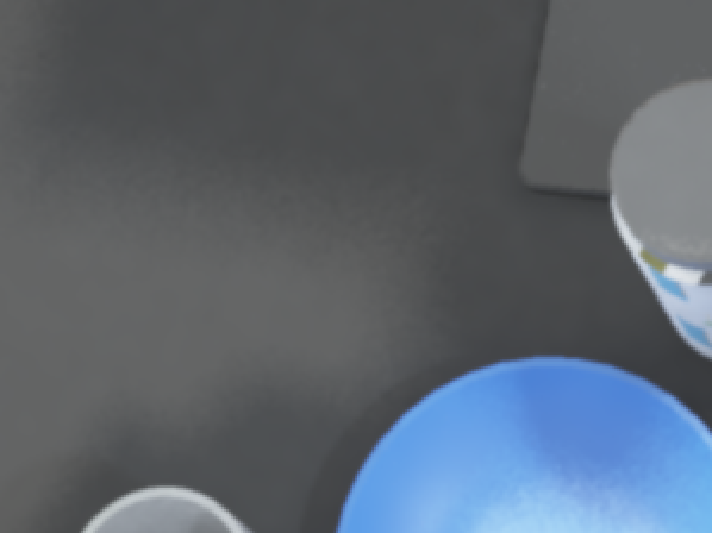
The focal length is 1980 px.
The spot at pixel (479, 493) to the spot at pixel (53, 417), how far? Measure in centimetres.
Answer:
The real-world distance between the spot at pixel (479, 493) and the spot at pixel (53, 417) is approximately 18.3 cm.
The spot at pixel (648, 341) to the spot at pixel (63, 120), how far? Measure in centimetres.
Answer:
The real-world distance between the spot at pixel (648, 341) and the spot at pixel (63, 120) is approximately 27.2 cm.
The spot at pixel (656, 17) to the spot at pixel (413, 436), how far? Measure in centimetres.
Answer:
The real-world distance between the spot at pixel (656, 17) and the spot at pixel (413, 436) is approximately 19.2 cm.
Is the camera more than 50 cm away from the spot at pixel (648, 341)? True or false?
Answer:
True.
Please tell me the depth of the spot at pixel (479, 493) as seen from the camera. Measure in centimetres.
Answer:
From the viewpoint of this photo, the spot at pixel (479, 493) is 74.9 cm away.
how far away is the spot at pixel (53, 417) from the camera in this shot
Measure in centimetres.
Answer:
The photo places the spot at pixel (53, 417) at a depth of 81.5 cm.
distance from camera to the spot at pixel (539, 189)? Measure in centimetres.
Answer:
The camera is separated from the spot at pixel (539, 189) by 77.3 cm.
